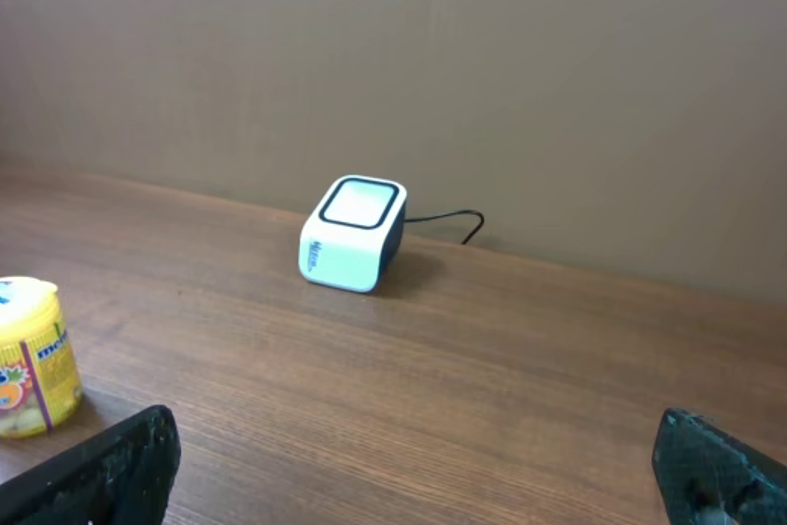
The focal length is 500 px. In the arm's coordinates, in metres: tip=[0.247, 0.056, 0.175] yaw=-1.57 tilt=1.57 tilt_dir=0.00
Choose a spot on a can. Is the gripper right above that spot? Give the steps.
Can: at (0, 324)
Spot straight below the gripper: below the picture
Gap right in the picture ≈ -0.237 m
Gap up in the picture ≈ 0.170 m
Picture right, in the arm's axes = (cos(yaw), sin(yaw)) = (cos(-1.57), sin(-1.57)) = (0.001, -1.000)
Picture up, in the arm's axes = (-sin(yaw), cos(yaw)) = (1.000, 0.001)
Move = gap right × picture right + gap up × picture up = -0.237 × (0.001, -1.000) + 0.170 × (1.000, 0.001) = (0.170, 0.237) m
Goal = tip + move = (0.247, 0.056) + (0.170, 0.237) = (0.417, 0.293) m
Distance to move = √(0.170² + 0.237²) = 0.292 m
Lined up (within 0.02 m)? 0.292 ≥ 0.02, so no
